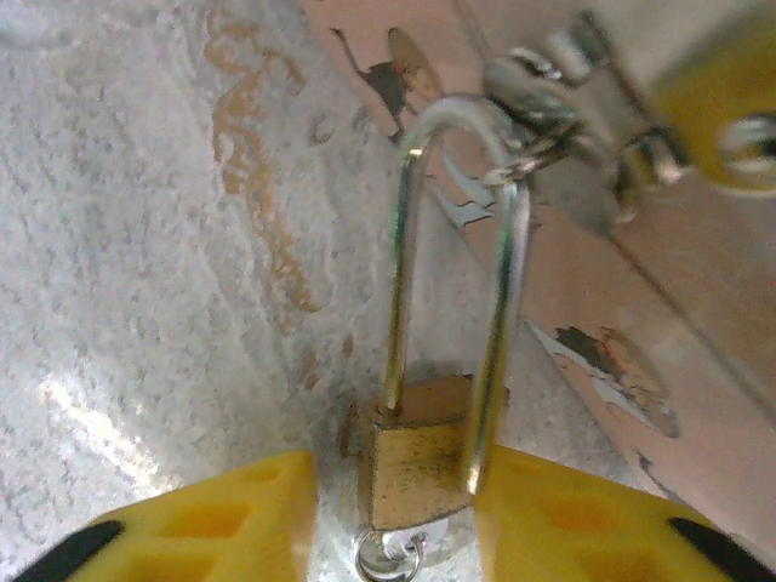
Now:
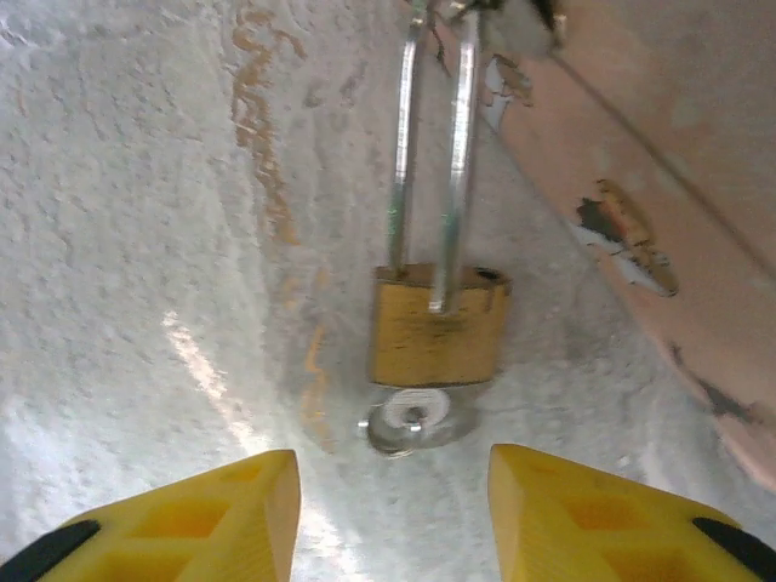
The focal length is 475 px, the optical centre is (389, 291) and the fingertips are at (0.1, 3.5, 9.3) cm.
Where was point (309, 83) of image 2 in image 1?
[312, 113]
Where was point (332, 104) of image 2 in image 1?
[343, 140]
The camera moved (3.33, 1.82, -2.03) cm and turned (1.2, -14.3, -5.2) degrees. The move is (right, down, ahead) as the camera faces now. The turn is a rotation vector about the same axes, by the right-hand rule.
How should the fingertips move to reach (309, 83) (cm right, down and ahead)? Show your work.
Same point in image 1: (312, 113)
Lens distortion: small
Without the rotation = (312, 113) rotated by (-1.2, 14.3, 5.2) degrees = (447, 124)
Shift in x = 447 − 309 = 138 px
Pixels from centre = 447 − 389 = 58 px
Depth = (focal length × move right − pixels from centre × move ahead) ÷ shift = (475 × 3.33 − 58 × (-2.03)) ÷ 138 = (1581.75 − (-117.74)) ÷ 138 = 1699.49 ÷ 138 = 12.3 cm
Right of the camera = (x − centre x) × depth ÷ focal length = (309 − 389) × 12.3 ÷ 475 = -2.1 cm
Down from the camera = (y − centre y) × depth ÷ focal length = (83 − 291) × 12.3 ÷ 475 = -5.4 cm
From the fingertips = (right, down, depth) − fingertips = (-2.1, -5.4, 12.3) − (0.1, 3.5, 9.3) = (-2.2, -8.9, 3.0) cm
Between the fingers? no
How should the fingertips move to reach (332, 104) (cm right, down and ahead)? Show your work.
Same point in image 1: (343, 140)
Lens distortion: small
Without the rotation = (343, 140) rotated by (-1.2, 14.3, 5.2) degrees = (476, 151)
Shift in x = 476 − 332 = 144 px
Pixels from centre = 476 − 389 = 87 px
Depth = (focal length × move right − pixels from centre × move ahead) ÷ shift = (475 × 3.33 − 87 × (-2.03)) ÷ 144 = (1581.75 − (-176.61)) ÷ 144 = 1758.36 ÷ 144 = 12.2 cm
Right of the camera = (x − centre x) × depth ÷ focal length = (332 − 389) × 12.2 ÷ 475 = -1.5 cm
Down from the camera = (y − centre y) × depth ÷ focal length = (104 − 291) × 12.2 ÷ 475 = -4.8 cm
From the fingertips = (right, down, depth) − fingertips = (-1.5, -4.8, 12.2) − (0.1, 3.5, 9.3) = (-1.6, -8.3, 2.9) cm
Between the fingers? no
